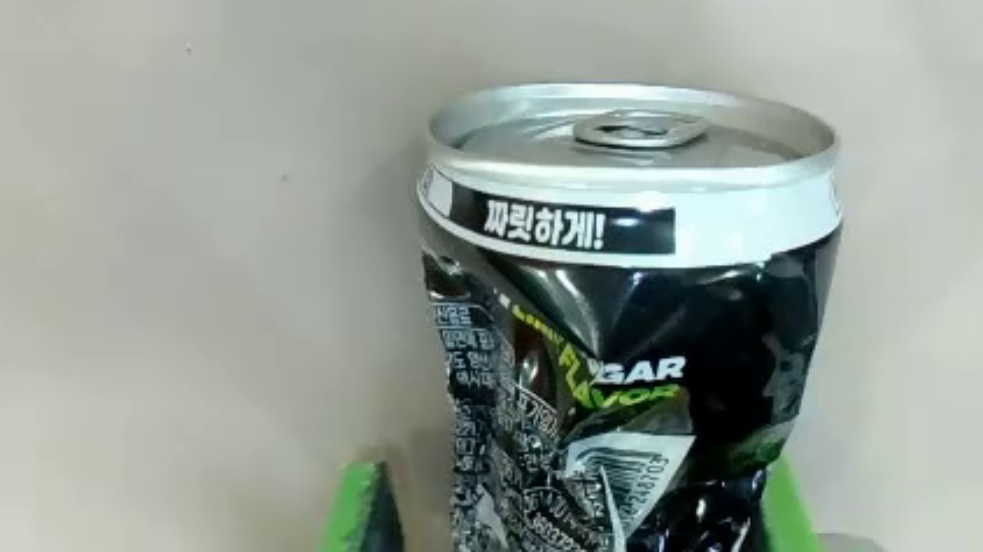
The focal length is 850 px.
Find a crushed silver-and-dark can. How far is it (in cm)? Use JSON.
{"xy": [632, 238], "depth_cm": 9.0}
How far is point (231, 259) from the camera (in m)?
0.149
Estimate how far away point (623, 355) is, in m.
0.096
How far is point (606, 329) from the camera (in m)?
0.095
